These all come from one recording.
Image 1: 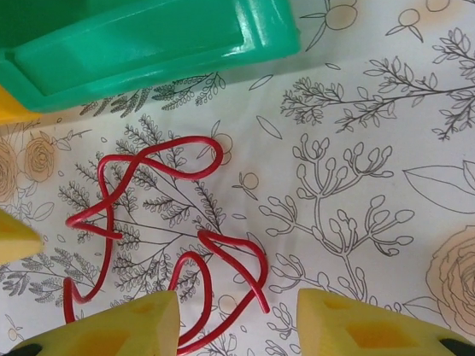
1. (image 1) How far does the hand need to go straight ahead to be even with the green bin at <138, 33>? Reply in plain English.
About 1.8 in along the axis.
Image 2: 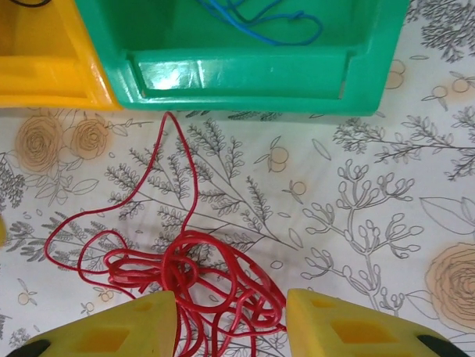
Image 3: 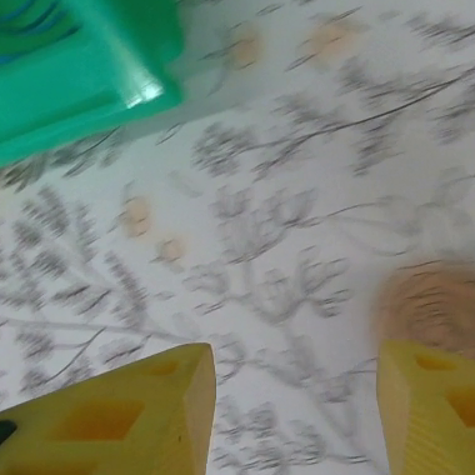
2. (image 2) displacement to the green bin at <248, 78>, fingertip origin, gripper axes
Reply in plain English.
0.3 in to the right, 2.3 in up and 2.7 in forward in the gripper frame.
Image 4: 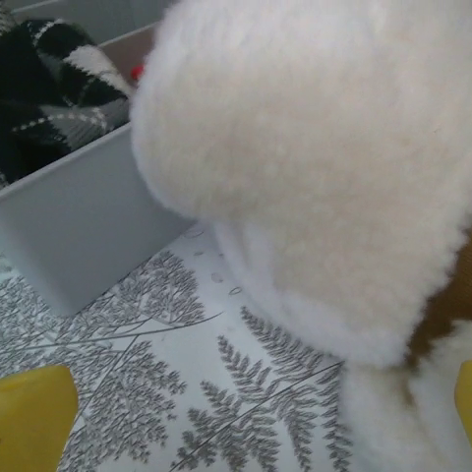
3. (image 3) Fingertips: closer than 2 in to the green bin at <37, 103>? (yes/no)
no
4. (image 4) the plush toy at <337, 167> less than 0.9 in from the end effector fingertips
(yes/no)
no
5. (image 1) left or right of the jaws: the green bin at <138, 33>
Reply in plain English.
From what I can see, left.
